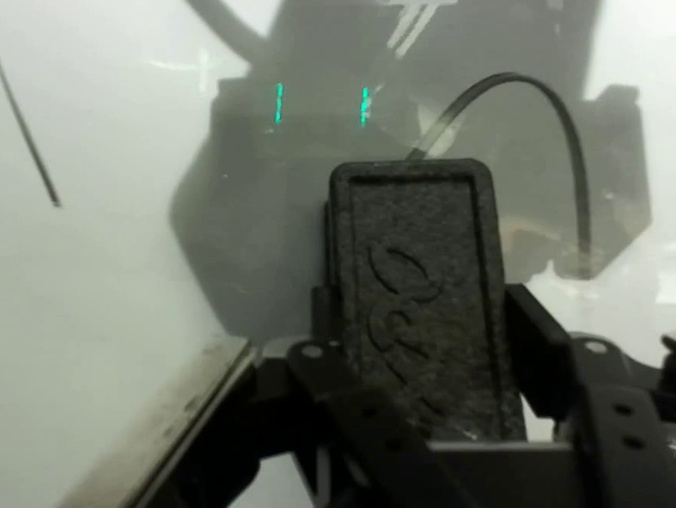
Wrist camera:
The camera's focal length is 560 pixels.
Please tell me the depth of pixel (386, 262) as seen from the camera.
16.2 cm.
What's the z-distance of pixel (446, 498) from the camera?
7.4 cm.
the depth at the duster at (422, 278)?
16.1 cm.
Say whether pixel (496, 450) sits closer to the lens than pixel (351, 289) does.
Yes.
So how far is the duster at (422, 278) from pixel (509, 471)?
7.6 cm.
Estimate the distance between the camera and pixel (509, 471).
9.0 cm.
Camera distance of pixel (423, 297)?
15.9 cm.
